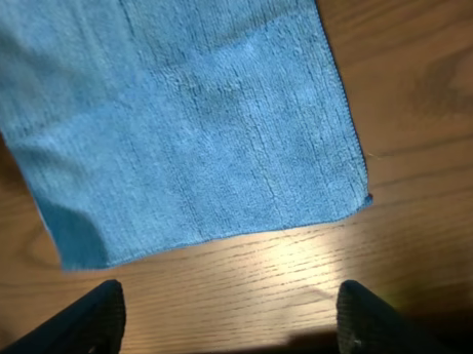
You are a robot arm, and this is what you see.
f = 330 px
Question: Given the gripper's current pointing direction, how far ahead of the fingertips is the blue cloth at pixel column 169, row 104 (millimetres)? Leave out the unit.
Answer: 198

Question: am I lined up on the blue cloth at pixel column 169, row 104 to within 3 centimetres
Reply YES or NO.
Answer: NO

